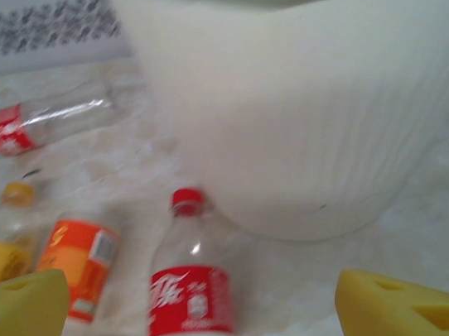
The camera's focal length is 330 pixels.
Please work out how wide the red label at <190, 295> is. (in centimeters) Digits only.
5.9

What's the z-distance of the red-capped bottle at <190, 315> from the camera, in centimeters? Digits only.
21.5

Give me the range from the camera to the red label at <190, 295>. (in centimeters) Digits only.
22.3

